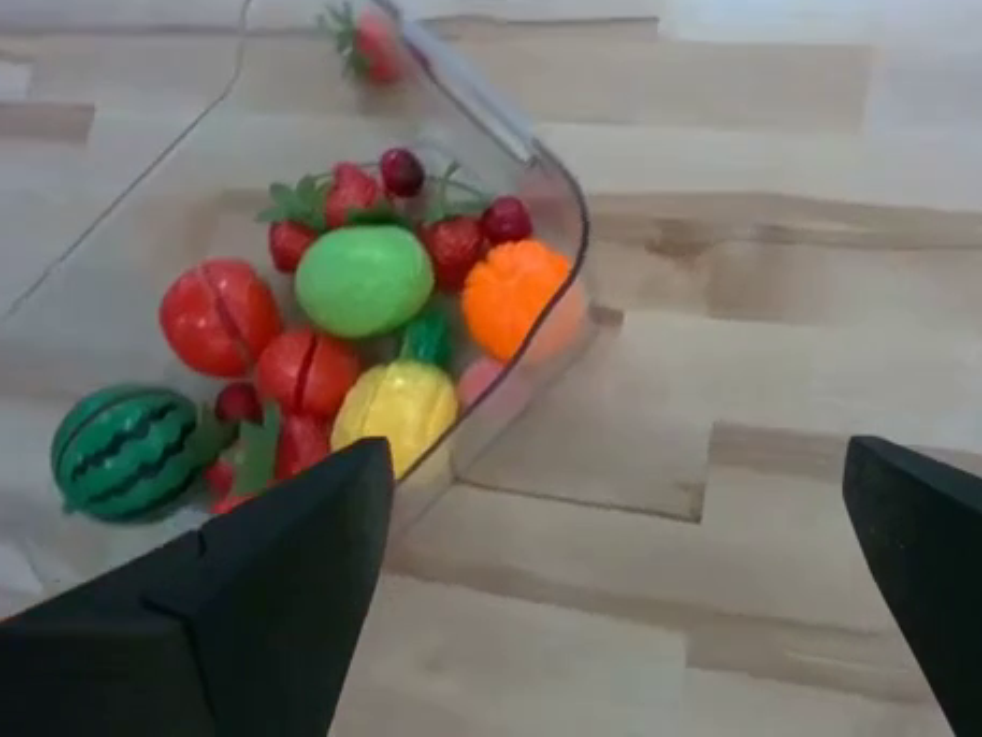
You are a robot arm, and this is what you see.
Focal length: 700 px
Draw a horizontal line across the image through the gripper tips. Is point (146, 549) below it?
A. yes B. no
A. yes

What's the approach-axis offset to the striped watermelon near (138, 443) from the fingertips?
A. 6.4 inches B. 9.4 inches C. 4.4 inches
A. 6.4 inches

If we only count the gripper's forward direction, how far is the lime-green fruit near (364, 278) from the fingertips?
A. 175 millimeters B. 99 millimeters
A. 175 millimeters

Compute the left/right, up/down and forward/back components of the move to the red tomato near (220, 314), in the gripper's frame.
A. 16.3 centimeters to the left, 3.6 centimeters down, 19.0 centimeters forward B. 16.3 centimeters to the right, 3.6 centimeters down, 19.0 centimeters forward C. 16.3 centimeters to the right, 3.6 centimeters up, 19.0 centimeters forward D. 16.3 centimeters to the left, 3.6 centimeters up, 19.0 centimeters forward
A. 16.3 centimeters to the left, 3.6 centimeters down, 19.0 centimeters forward

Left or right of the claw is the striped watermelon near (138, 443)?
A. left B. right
A. left

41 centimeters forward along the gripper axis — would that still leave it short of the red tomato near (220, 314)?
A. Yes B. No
B. No

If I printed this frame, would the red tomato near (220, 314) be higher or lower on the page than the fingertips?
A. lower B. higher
B. higher

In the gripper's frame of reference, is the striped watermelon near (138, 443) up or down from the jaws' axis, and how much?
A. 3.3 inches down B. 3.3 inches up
A. 3.3 inches down

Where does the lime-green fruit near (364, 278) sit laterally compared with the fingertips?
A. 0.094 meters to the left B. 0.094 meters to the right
A. 0.094 meters to the left

